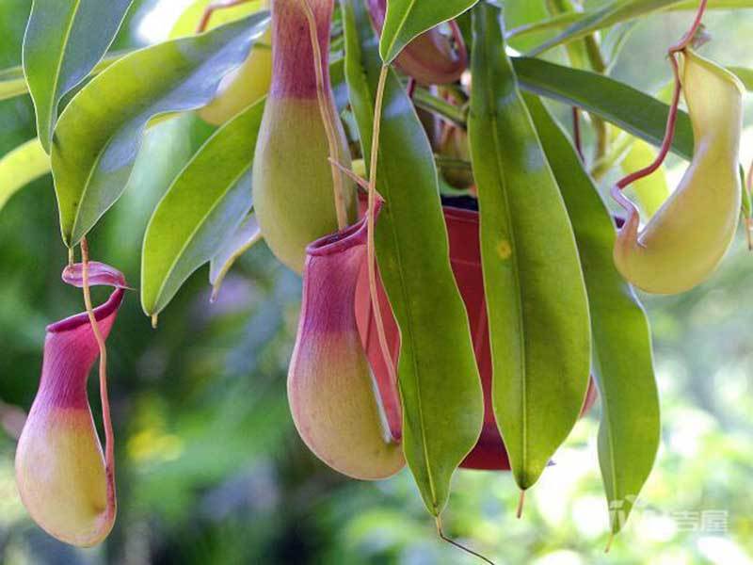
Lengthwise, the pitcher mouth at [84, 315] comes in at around 3.3 cm.
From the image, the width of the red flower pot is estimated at 12.0 cm.
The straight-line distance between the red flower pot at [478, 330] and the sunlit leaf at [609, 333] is 6.3 cm.
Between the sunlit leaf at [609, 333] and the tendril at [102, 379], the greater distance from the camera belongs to the sunlit leaf.
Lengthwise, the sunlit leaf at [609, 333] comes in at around 18.7 cm.
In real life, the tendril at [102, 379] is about 10.2 cm long.
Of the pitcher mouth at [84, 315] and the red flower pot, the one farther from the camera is the red flower pot.
